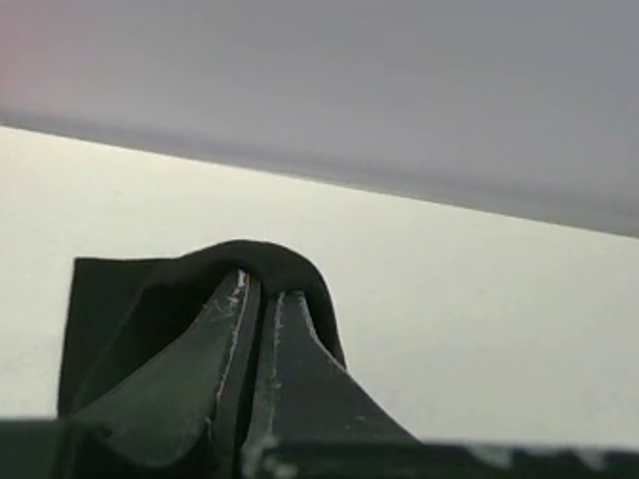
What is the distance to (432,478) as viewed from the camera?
0.033 metres

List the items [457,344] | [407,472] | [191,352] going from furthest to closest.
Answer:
[457,344] > [191,352] > [407,472]

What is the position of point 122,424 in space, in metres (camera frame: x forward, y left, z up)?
(0.076, 0.020, -0.019)

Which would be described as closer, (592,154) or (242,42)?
(242,42)

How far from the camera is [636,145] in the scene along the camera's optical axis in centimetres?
67.4

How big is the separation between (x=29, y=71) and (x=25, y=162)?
9.0cm

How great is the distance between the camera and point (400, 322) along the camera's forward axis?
0.662 metres

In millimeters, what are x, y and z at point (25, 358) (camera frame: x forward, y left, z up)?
(594, 236, -95)

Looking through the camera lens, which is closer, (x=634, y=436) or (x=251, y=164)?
(x=634, y=436)

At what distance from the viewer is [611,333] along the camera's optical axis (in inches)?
27.11

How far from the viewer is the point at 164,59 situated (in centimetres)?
62.3

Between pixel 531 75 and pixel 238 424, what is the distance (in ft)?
1.902

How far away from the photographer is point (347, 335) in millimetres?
648

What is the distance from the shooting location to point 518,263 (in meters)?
0.715

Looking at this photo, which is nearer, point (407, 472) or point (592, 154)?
point (407, 472)

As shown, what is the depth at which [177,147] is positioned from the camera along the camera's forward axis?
28.56 inches

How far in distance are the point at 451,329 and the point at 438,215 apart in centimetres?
12.1

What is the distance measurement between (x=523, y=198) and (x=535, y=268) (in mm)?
79

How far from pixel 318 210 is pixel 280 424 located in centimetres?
63.8

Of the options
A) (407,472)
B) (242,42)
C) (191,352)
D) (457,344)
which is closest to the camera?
(407,472)

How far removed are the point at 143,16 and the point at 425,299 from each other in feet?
1.124

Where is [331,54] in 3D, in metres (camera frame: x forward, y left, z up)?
(0.605, -0.010, 0.151)

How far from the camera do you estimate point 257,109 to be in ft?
2.196
